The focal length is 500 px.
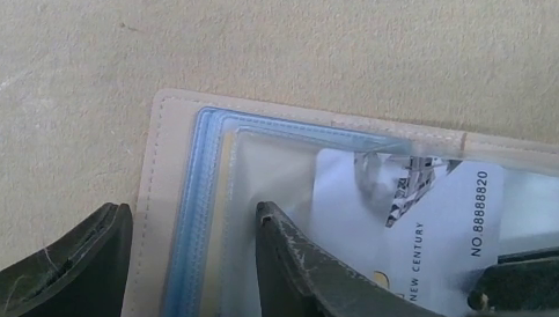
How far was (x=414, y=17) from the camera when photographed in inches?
6.66

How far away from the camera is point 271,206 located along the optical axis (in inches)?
5.78

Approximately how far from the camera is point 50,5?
0.15 metres

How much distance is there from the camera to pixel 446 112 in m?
0.17

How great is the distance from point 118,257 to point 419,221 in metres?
0.09

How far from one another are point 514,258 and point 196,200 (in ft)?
0.33

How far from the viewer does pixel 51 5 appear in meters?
0.15

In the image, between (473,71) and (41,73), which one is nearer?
(41,73)

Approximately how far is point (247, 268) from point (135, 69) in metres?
0.07

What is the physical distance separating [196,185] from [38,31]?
0.07 metres

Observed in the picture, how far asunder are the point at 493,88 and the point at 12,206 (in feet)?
0.54

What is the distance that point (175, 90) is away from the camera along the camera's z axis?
157 millimetres

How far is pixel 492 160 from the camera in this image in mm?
173

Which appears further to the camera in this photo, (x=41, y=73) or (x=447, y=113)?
(x=447, y=113)

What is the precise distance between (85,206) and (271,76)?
7.4 centimetres

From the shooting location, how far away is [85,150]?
0.504 feet

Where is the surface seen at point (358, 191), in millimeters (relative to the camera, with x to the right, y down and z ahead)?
(24, 10, 160)

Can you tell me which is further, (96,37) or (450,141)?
(450,141)

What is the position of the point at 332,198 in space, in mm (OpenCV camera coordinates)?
(16, 12, 159)

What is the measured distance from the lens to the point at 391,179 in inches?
6.36

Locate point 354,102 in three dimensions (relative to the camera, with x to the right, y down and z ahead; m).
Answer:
(0.024, -0.019, 0.168)
